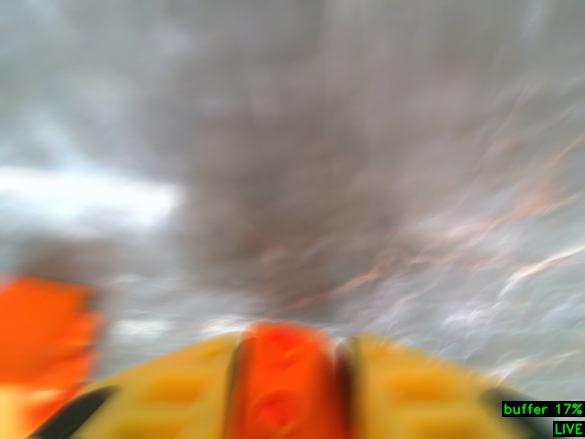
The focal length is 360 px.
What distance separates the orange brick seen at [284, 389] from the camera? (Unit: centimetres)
The camera depth at the orange brick seen at [284, 389] is 7.1cm.
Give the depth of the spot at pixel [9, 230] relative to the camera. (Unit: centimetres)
In this image, the depth of the spot at pixel [9, 230] is roughly 9.1cm.
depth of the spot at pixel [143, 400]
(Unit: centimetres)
The photo places the spot at pixel [143, 400] at a depth of 6.2cm.
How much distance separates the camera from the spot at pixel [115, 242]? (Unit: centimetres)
The photo places the spot at pixel [115, 242] at a depth of 9.5cm.
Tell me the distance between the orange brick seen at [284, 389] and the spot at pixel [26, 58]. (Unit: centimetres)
The spot at pixel [26, 58] lies at a distance from the orange brick seen at [284, 389] of about 8.5cm.
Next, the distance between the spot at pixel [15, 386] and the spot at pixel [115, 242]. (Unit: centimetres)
The spot at pixel [15, 386] and the spot at pixel [115, 242] are 3.7cm apart.
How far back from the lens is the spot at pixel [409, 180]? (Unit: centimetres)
Along the camera's viewing axis, the spot at pixel [409, 180] is 9.5cm out.
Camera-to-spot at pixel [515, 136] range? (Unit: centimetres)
By my estimate, the spot at pixel [515, 136] is 9.2cm from the camera.
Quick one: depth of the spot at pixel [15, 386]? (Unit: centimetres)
Seen from the camera, the spot at pixel [15, 386] lies at a depth of 7.6cm.
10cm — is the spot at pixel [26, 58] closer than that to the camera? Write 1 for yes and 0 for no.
1
